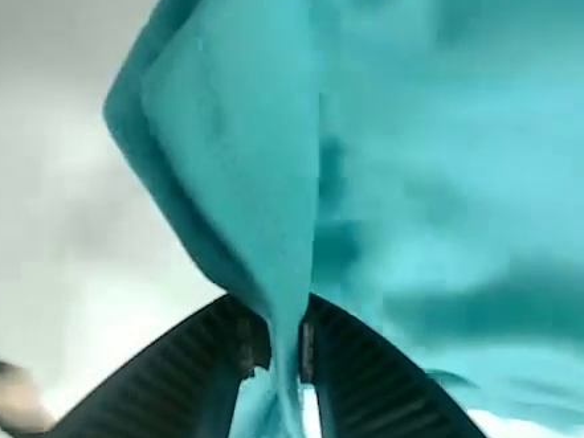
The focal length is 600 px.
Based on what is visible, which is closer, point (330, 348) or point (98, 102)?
point (330, 348)

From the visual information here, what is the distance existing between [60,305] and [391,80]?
0.409 feet

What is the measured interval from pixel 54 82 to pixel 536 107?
116 millimetres

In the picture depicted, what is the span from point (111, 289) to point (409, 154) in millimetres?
100

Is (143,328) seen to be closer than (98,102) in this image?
No

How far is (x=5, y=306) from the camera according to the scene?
0.193 m

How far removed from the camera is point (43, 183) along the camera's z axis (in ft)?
0.551

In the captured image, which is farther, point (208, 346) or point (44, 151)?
point (44, 151)

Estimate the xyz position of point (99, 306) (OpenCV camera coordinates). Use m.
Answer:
(-0.059, 0.027, 0.187)

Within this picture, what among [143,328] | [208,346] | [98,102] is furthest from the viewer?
[143,328]

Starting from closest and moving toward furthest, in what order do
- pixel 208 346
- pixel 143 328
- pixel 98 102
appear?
1. pixel 208 346
2. pixel 98 102
3. pixel 143 328

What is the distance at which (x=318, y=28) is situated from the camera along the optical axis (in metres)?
0.127

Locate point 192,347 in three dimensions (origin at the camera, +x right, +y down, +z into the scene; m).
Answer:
(-0.018, 0.023, 0.110)

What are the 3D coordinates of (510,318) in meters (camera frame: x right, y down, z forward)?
(0.058, 0.026, 0.156)

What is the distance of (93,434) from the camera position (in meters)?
0.087

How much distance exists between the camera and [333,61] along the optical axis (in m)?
0.131

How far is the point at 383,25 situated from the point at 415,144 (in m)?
0.029

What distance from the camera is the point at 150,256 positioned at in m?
0.175

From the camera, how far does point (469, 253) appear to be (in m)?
0.153

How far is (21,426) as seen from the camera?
8.72 inches

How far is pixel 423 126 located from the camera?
0.137 m

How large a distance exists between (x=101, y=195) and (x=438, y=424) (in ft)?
0.375

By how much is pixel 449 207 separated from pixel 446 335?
1.45 inches
